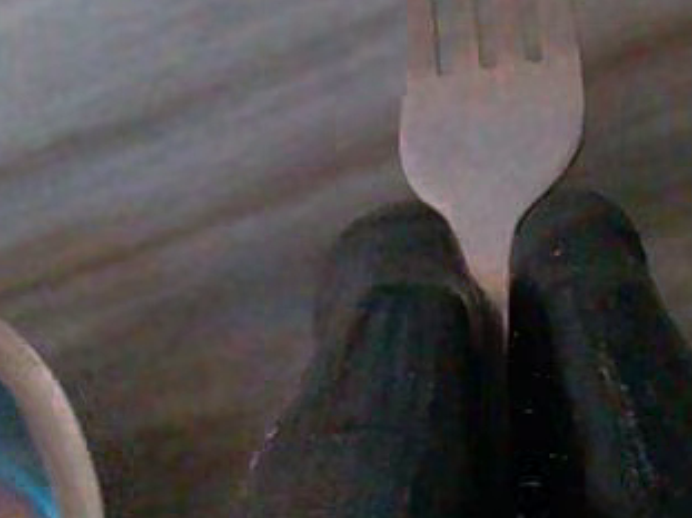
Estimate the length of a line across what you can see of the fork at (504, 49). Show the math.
Real span ≈ 2.4 cm
Edge pixels: (409, 50), (576, 49)
Apparent span = √((576 − 409)² + (50 − 49)²) = 167 px
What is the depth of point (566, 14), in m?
0.12
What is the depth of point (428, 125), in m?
0.12
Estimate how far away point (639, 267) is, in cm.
9.0
